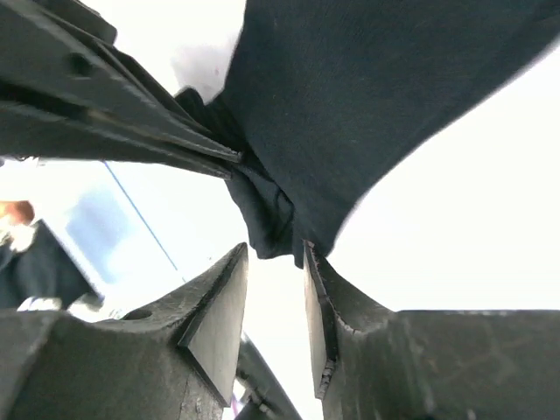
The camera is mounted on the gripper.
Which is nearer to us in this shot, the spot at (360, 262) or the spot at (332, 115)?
The spot at (332, 115) is nearer the lens.

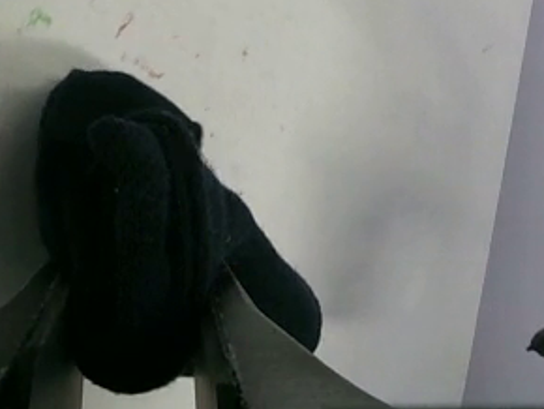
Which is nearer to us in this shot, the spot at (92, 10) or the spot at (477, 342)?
The spot at (92, 10) is nearer the lens.

